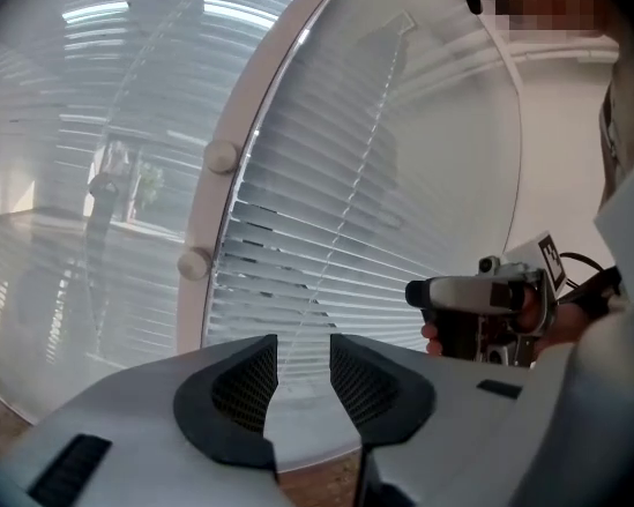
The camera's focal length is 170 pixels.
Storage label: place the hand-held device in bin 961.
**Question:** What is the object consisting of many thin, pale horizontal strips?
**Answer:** It appears to be a set of window blinds.

**Question:** Is the spot at pixel column 236, row 198 at a shallower depth than the point located at column 222, row 157? True or false?
**Answer:** false

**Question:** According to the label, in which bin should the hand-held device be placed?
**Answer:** Bin 961

**Question:** is the spot at pixel column 286, row 271 more distant from the lens than the spot at pixel column 203, row 146
True or false?
**Answer:** true

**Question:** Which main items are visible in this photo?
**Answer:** The photo shows a pair of gripper jaws, a clear panel with a pale frame, slatted blinds, and a hand holding a device.

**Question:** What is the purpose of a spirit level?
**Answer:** A spirit level is used to check whether a surface is perfectly horizontal or vertical.

**Question:** Please report the distance between the lens and the spot at pixel column 459, row 199. Measure in centimetres. Tell me briefly.
**Answer:** Roughly 32.1 centimeters.

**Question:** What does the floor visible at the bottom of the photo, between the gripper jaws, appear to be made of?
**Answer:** It appears to be made of brown wood or a wood-like material.

**Question:** From where this photo was taken, how far away is the spot at pixel column 251, row 263? Measure in centimetres. Answer in a sentence.
**Answer:** The spot at pixel column 251, row 263 sits about 19.8 centimeters away.

